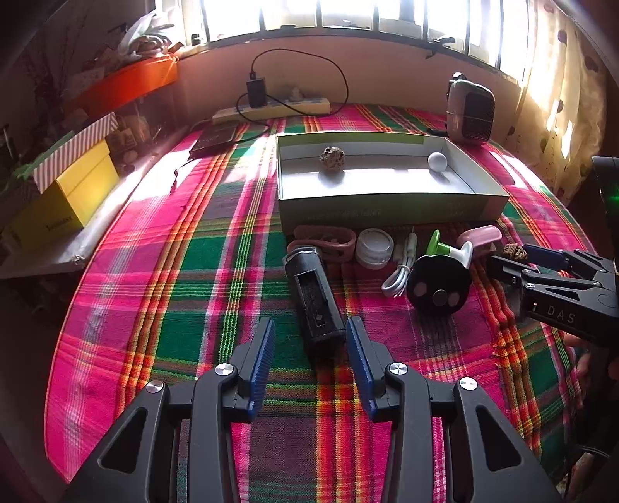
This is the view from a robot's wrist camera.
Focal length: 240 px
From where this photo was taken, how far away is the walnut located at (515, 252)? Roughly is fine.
That's 15 cm.

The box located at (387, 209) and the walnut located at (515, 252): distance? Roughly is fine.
It comes to 13 cm.

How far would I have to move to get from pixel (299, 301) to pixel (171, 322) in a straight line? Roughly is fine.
Around 10 cm, point to point.

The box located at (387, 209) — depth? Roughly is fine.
Depth: 18 cm.

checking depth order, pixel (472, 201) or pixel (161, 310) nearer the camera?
Pixel (161, 310), I think.

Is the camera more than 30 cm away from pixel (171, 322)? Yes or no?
no

